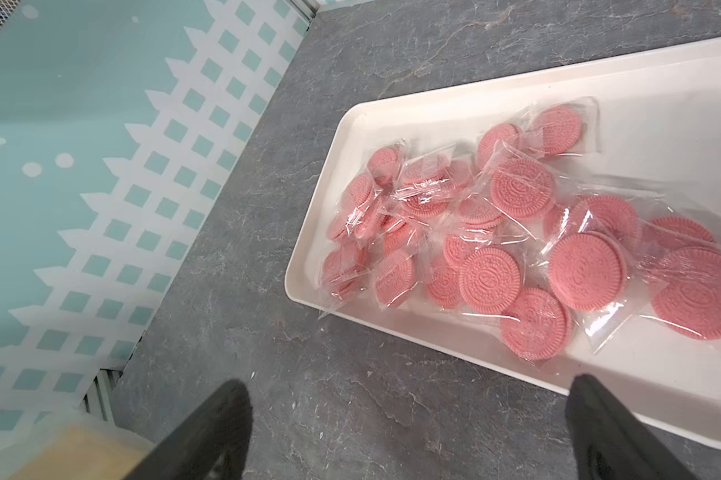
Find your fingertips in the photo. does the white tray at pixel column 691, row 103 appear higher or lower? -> higher
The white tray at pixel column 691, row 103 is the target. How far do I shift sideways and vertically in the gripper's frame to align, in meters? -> right: 0.200 meters and up: 0.023 meters
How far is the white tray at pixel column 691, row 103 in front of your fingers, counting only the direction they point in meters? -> about 0.202 meters
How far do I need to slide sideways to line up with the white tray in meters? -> right: 0.200 meters
